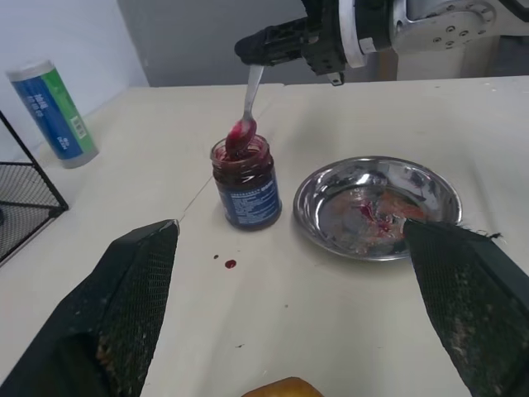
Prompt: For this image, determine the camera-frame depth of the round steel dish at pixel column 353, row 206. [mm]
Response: It's about 318 mm away.

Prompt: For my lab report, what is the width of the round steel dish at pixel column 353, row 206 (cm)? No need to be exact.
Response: I'd say 14 cm.

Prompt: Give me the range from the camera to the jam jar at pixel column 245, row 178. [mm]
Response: Somewhere near 282 mm.

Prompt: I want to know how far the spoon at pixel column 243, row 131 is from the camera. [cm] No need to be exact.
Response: It's about 29 cm away.

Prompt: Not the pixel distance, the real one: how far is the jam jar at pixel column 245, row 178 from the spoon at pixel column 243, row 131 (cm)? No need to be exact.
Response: Approximately 4 cm.

